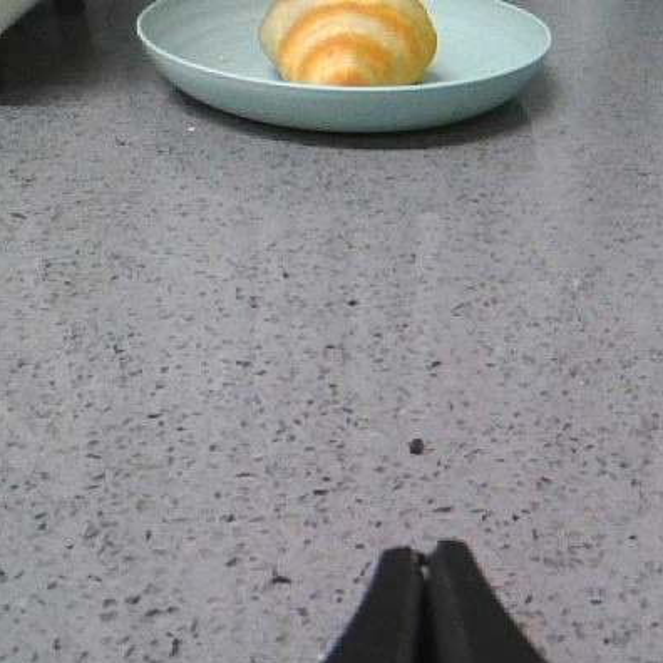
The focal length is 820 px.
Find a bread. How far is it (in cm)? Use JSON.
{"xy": [349, 37], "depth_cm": 36.0}
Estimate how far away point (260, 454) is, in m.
0.194
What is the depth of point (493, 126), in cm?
38.0
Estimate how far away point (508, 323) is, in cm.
24.6
